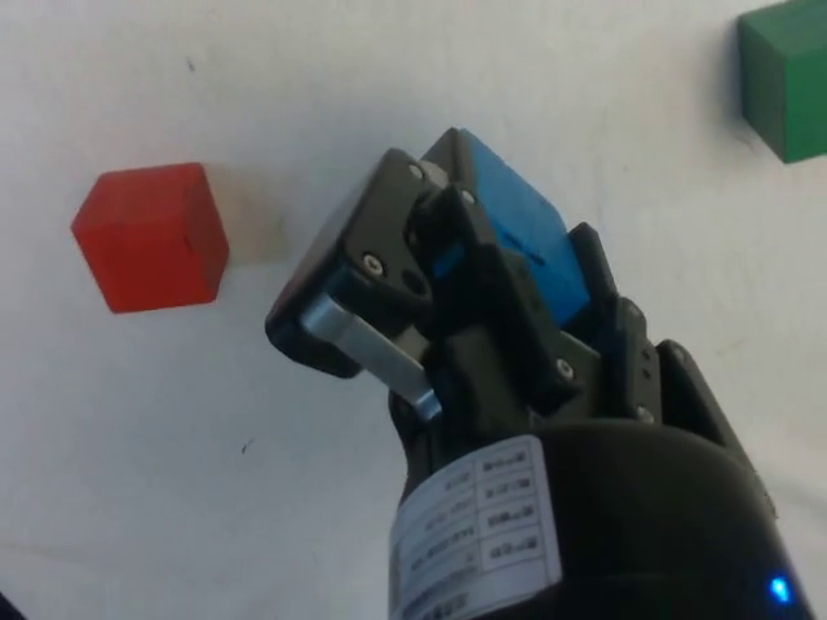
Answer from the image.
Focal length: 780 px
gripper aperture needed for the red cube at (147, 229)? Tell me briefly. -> Probably around 6.9 cm.
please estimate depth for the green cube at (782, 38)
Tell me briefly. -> That's 31.7 cm.
